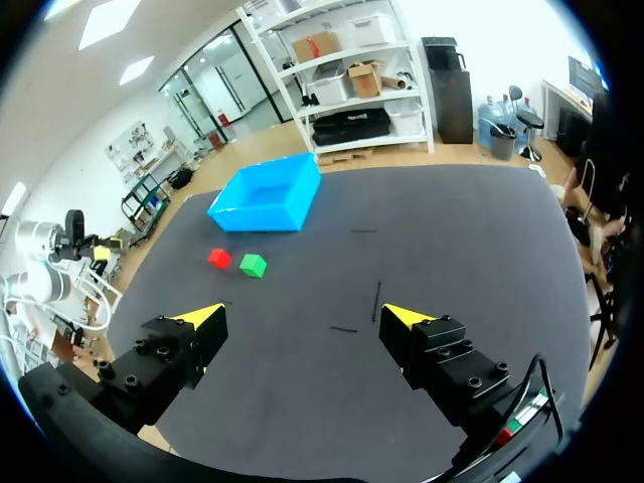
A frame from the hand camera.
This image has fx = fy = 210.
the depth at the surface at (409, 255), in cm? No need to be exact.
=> around 29 cm
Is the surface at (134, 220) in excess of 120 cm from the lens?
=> yes
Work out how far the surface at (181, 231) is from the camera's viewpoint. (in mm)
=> around 616 mm
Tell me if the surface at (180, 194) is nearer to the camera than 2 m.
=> no
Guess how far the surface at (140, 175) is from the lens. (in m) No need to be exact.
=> around 3.34 m
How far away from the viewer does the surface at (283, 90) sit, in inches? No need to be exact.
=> around 59 in
